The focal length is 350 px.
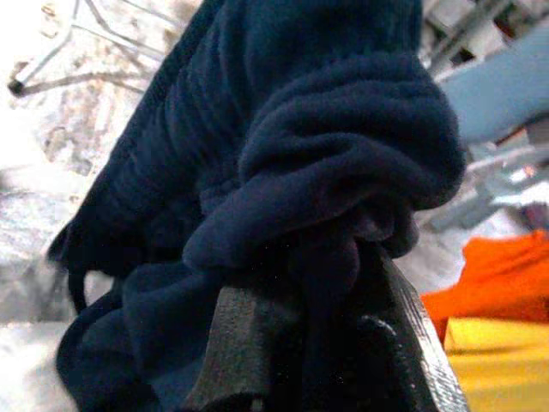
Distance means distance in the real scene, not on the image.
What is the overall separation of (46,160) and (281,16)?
38.67 inches

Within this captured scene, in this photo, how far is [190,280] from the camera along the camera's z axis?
0.09 m

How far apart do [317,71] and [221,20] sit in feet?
0.10

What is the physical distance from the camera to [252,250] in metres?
0.06

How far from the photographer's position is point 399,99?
0.06 m

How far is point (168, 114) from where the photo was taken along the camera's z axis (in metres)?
0.11

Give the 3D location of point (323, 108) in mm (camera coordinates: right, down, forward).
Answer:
(9, -17, 63)

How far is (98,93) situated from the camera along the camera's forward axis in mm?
1030

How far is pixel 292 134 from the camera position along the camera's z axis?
63 millimetres

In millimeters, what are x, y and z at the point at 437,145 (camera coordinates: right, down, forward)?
(29, -10, 62)

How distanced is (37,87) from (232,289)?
1.14 metres

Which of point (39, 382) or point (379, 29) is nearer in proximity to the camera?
point (379, 29)

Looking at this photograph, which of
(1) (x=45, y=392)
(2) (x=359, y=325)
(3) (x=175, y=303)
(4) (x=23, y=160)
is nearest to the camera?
(2) (x=359, y=325)

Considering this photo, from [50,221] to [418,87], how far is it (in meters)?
0.93

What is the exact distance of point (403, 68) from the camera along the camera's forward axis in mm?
63

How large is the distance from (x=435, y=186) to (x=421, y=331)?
2.6 centimetres

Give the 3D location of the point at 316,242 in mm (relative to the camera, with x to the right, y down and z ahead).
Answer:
(7, 7, 63)

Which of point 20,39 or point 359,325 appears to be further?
point 20,39

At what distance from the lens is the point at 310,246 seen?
0.06 meters

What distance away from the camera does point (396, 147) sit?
2.47 inches

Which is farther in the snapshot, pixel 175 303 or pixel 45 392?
pixel 45 392

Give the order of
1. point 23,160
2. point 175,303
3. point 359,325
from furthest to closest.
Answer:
point 23,160 → point 175,303 → point 359,325

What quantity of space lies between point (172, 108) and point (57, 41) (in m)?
1.07
